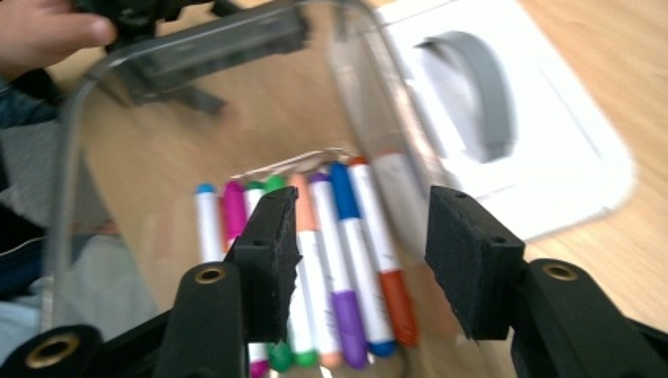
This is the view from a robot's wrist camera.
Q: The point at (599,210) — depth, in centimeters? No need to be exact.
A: 23
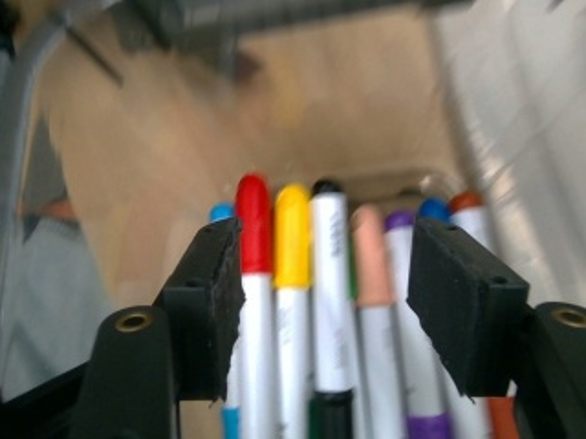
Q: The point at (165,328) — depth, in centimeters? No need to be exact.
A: 7
